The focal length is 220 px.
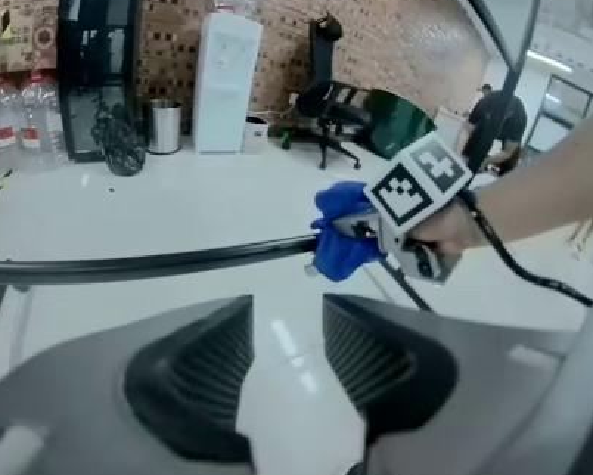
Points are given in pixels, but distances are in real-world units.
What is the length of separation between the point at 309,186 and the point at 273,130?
32.09 inches

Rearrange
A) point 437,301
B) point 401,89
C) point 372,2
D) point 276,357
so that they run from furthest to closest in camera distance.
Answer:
1. point 401,89
2. point 372,2
3. point 437,301
4. point 276,357

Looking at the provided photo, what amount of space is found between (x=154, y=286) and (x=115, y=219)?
344mm

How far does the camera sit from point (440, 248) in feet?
0.79

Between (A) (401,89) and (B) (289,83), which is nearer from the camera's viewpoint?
(B) (289,83)

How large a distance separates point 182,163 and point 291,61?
114.7cm

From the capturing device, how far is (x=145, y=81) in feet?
3.19

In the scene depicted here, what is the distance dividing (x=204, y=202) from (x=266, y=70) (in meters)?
1.16

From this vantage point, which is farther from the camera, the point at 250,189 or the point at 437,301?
the point at 250,189

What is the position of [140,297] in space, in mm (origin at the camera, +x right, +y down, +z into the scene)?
(-415, 180, 536)

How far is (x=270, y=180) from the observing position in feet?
3.85

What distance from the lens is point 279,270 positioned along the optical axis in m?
0.75

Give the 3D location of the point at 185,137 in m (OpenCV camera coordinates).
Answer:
(-0.763, -0.659, 1.304)

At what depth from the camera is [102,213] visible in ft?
2.19

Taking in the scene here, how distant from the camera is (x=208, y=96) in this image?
0.98m

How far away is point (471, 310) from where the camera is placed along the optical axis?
0.82m

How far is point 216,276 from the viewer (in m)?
0.66

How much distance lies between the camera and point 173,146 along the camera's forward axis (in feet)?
3.64

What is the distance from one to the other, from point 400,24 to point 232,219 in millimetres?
2513

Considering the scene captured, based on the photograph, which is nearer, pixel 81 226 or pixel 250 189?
pixel 81 226

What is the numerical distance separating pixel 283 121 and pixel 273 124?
3.98 inches

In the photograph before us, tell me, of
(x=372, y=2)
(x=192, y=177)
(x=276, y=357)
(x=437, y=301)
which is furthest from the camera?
(x=372, y=2)

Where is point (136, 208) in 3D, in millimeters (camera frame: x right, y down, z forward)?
(-620, -88, 743)
